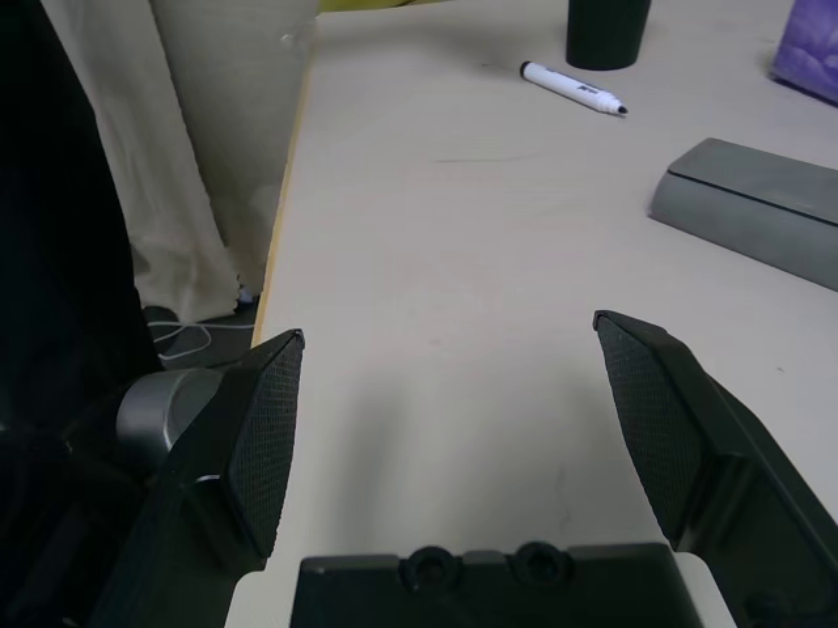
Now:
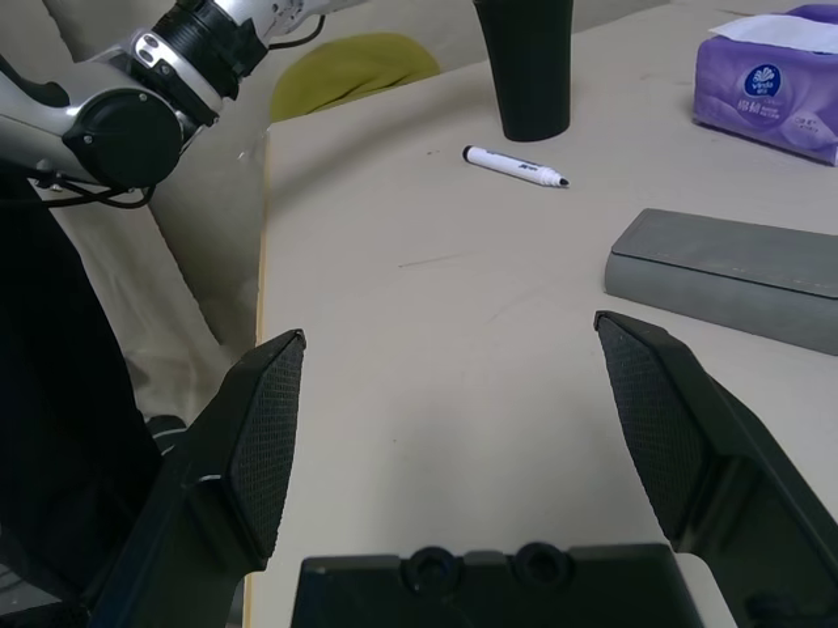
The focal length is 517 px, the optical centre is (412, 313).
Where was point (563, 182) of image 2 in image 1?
[622, 110]
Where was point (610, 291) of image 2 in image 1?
[656, 214]
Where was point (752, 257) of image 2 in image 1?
[819, 196]
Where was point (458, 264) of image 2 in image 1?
[500, 169]
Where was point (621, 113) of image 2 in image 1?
[693, 58]
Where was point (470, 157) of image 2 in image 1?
[527, 73]
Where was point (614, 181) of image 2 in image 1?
[676, 119]
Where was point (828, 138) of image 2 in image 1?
out of view
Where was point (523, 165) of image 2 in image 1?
[582, 87]
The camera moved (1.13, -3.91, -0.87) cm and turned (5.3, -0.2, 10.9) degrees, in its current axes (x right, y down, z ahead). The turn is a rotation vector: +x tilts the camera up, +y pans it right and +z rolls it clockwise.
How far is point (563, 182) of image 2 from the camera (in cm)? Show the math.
In image 1: (622, 110)
Lens distortion: small
With the camera's turn undone = (622, 110) rotated by (-5.3, 0.2, -10.9) degrees = (580, 128)
Disparity in y = 128 - 182 = -54 px
Pixels from centre = 128 - 313 = -185 px
Depth = (focal length * move down - pixels from centre * move ahead) / disparity = (517 * (-3.91) - (-185) * (-0.87)) / (-54) = (-2021.47 - 160.95) / (-54) = -2182.42 / (-54) = 40.4 cm
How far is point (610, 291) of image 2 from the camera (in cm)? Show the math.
In image 1: (656, 214)
Lens distortion: small
With the camera's turn undone = (656, 214) rotated by (-5.3, 0.2, -10.9) degrees = (636, 219)
Disparity in y = 219 - 291 = -72 px
Pixels from centre = 219 - 313 = -94 px
Depth = (focal length * move down - pixels from centre * move ahead) / disparity = (517 * (-3.91) - (-94) * (-0.87)) / (-72) = (-2021.47 - 81.78) / (-72) = -2103.25 / (-72) = 29.2 cm
